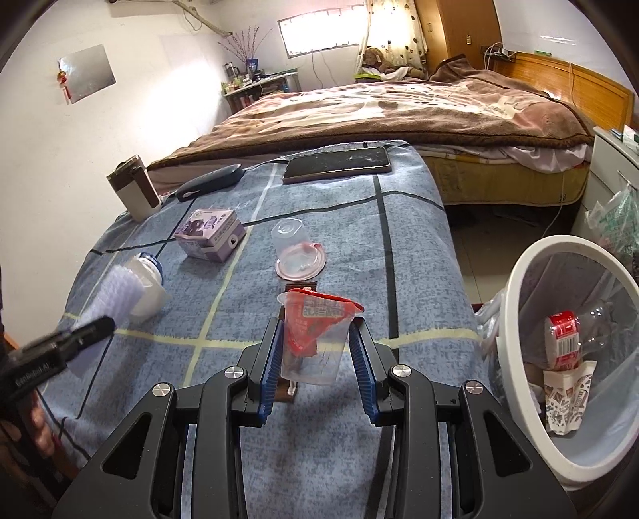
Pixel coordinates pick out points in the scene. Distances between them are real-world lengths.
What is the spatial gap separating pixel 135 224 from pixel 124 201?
0.189 ft

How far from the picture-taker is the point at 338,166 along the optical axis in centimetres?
33.7

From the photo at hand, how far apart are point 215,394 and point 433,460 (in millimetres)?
65

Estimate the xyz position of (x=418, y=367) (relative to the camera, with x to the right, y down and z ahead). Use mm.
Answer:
(64, 63, 132)

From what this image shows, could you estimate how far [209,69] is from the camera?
172.5cm

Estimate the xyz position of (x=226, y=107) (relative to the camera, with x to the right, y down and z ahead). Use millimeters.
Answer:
(-908, -1653, 2082)

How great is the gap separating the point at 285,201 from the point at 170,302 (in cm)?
18.5

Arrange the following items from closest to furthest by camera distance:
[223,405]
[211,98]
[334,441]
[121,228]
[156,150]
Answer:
[223,405], [334,441], [121,228], [156,150], [211,98]

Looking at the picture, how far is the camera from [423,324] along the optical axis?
5.87 inches

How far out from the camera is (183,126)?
1.57 m

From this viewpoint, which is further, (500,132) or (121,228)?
(500,132)

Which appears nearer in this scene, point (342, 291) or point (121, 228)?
point (342, 291)

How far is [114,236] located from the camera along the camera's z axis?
40.2cm

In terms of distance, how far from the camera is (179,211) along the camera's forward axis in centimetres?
38.8

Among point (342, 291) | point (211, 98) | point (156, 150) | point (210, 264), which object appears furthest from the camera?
point (211, 98)

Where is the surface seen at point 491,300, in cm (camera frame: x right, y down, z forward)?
(20.7, 4.1, 22.8)

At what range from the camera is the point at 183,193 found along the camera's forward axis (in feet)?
1.35

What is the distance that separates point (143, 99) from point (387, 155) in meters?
1.83

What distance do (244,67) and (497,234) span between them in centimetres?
288.7

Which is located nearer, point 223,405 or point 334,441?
point 223,405

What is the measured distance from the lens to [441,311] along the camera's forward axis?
15.0 cm

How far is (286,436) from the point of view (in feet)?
0.40

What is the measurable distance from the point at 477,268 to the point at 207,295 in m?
0.90
